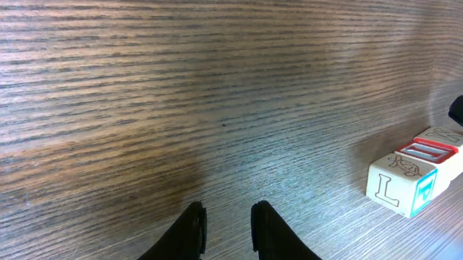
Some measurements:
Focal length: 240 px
Right now, the cream cube at (x=402, y=176) is 12.8 cm from the gripper tips.
